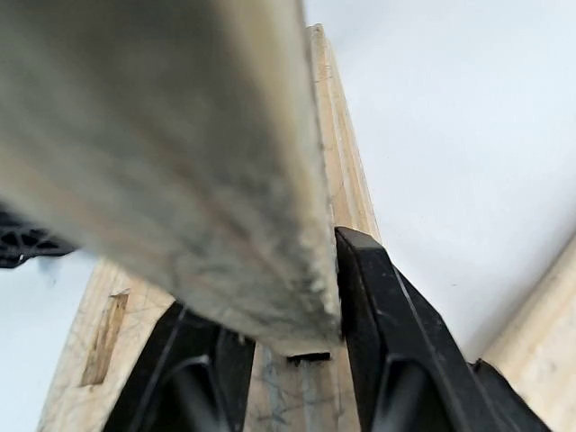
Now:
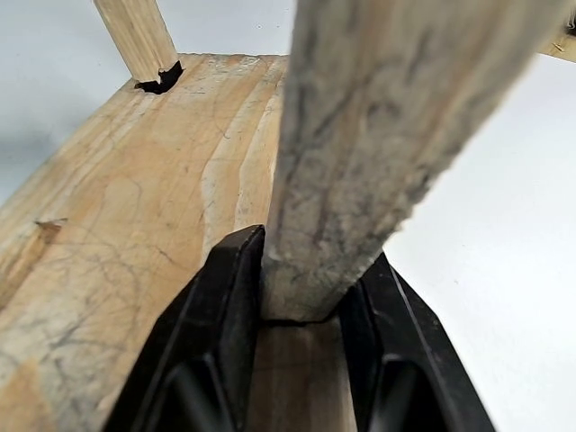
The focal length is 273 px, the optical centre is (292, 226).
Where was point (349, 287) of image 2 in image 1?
on the gripper
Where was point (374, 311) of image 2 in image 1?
on the gripper
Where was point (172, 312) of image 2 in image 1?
on the gripper
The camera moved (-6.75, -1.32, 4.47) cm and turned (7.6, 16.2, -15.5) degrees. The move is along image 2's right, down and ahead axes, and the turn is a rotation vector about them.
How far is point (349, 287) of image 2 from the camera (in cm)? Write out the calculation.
Same point in image 1: it moves with the camera, so can't triangulate
Estimated depth ≈ 6.6 cm
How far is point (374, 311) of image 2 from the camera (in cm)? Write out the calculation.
Same point in image 1: it moves with the camera, so can't triangulate
Estimated depth ≈ 5.7 cm
